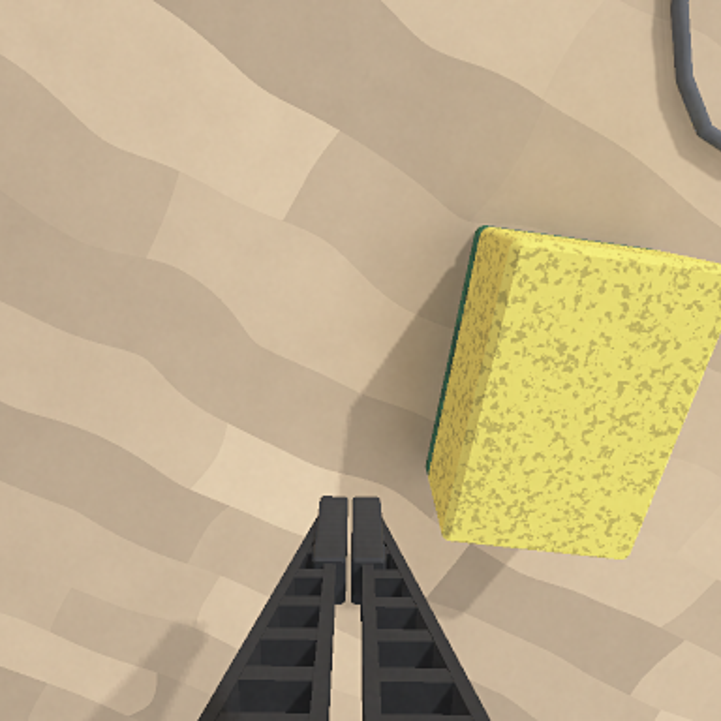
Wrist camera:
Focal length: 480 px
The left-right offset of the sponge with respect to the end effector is 0.056 meters right.
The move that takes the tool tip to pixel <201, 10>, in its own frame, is 0.040 meters left, 0.119 meters up and 0.055 meters forward.
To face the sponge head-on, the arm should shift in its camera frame up.
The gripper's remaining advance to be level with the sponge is 0.022 meters.
